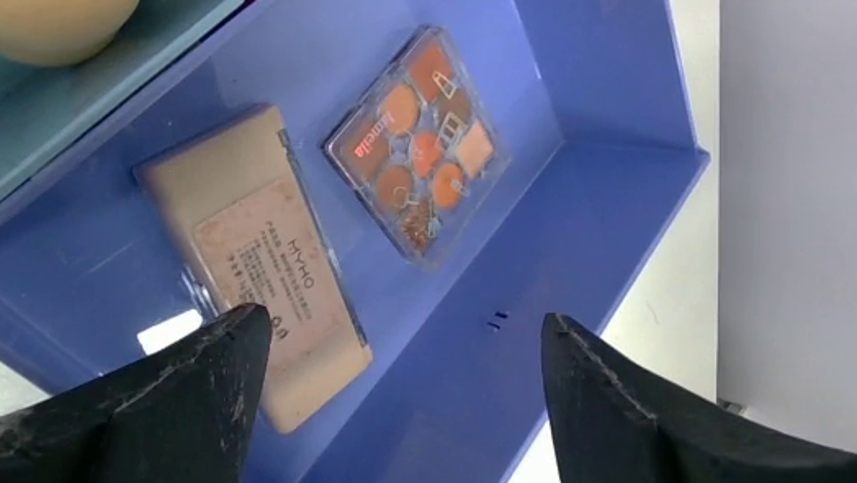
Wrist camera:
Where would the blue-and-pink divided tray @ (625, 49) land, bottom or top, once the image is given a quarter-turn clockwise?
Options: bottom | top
bottom
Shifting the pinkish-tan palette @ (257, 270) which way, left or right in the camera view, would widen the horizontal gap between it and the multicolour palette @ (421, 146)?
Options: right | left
left
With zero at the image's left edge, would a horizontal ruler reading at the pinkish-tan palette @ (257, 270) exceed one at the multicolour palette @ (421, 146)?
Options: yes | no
no
